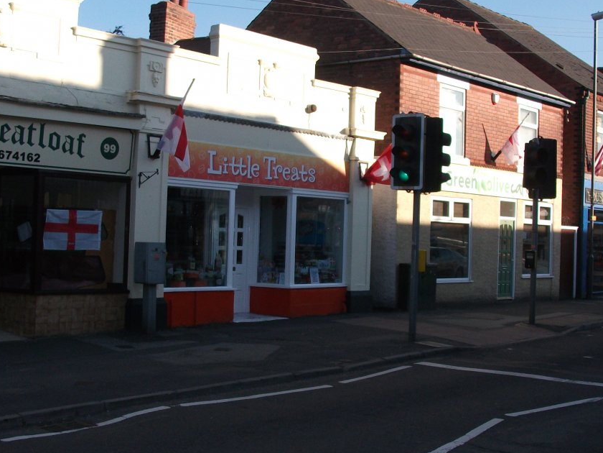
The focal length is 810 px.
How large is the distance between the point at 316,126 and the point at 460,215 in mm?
5757

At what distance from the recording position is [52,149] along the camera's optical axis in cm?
1373

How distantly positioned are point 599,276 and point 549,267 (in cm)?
375

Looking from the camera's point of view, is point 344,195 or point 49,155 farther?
point 344,195

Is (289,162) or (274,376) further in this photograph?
(289,162)

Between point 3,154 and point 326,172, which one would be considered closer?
point 3,154

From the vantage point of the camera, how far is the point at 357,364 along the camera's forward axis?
11.9 meters

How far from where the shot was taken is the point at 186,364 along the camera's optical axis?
11684 mm

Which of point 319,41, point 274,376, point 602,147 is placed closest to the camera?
point 274,376

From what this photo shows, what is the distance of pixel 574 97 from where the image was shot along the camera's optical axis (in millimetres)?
26534

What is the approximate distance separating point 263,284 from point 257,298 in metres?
0.35

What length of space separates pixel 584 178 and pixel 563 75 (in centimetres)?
358

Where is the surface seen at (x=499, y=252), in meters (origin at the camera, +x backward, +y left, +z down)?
(-22.89, -5.69, 0.75)

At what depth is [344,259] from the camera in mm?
18402

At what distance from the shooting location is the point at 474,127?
21.5 metres

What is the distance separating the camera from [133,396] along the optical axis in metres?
9.51

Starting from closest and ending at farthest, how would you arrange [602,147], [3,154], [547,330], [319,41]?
[3,154] < [547,330] < [319,41] < [602,147]

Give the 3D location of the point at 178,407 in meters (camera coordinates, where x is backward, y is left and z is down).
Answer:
(-9.30, 1.38, 2.04)

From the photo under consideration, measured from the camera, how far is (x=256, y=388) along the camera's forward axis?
10450 millimetres

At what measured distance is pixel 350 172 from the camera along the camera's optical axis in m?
18.4

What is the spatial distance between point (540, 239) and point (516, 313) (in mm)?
5734

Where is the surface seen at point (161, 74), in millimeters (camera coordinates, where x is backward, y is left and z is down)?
(-14786, 2549, -2770)

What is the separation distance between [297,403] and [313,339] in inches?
190
